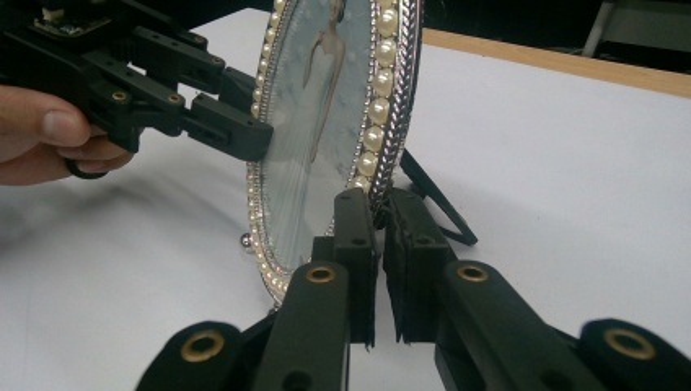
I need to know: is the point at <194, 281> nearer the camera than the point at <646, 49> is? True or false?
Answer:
True
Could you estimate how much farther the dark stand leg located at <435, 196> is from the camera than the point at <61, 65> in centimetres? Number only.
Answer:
6.2
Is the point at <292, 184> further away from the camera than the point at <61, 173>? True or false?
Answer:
False
